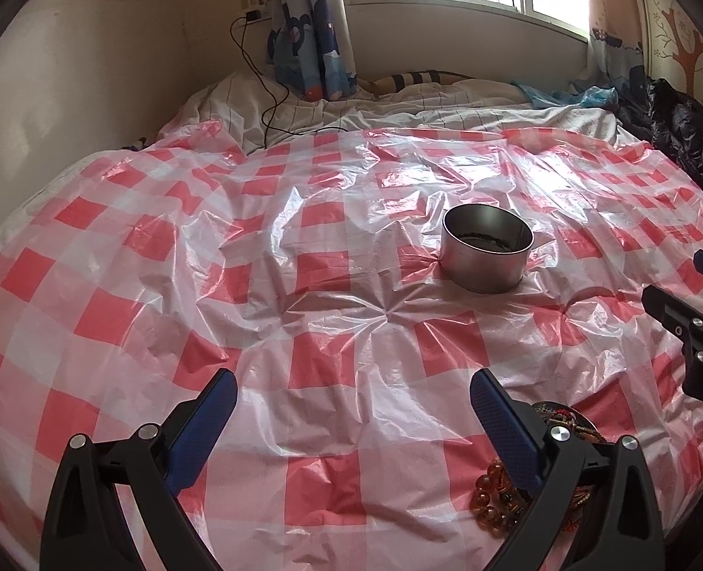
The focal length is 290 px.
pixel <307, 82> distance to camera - 71.7 cm.
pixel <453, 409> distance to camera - 18.6 cm.
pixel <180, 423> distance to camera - 6.8 cm.
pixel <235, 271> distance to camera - 31.6 cm.
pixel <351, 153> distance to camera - 53.5 cm.
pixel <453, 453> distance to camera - 15.9 cm.
